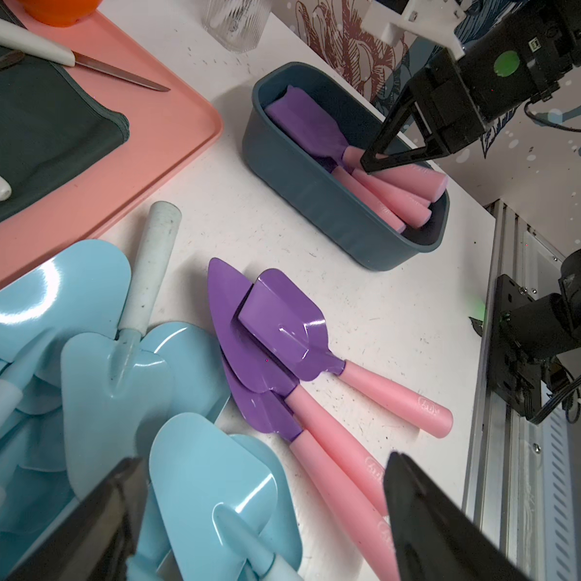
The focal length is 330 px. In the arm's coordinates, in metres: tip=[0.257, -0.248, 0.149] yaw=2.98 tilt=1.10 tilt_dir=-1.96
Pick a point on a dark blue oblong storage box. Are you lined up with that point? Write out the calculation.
Dark blue oblong storage box: at (309, 195)
Going straight down, the gripper lands at: (185, 489)
Error right in the picture ~ 0.091 m
Error up in the picture ~ 0.244 m
Picture right, in the arm's axes = (cos(yaw), sin(yaw)) = (cos(2.98), sin(2.98)) = (-0.987, 0.161)
Picture up, in the arm's axes = (-sin(yaw), cos(yaw)) = (-0.161, -0.987)
Move = error right * picture right + error up * picture up = 0.091 * (-0.987, 0.161) + 0.244 * (-0.161, -0.987) = (-0.129, -0.226) m
Goal = tip + move = (0.257, -0.248) + (-0.129, -0.226) = (0.128, -0.474) m
Distance to move = sqrt((-0.129)**2 + (-0.226)**2) = 0.260 m
Lined up (within 0.02 m)? 0.260 >= 0.02, so no
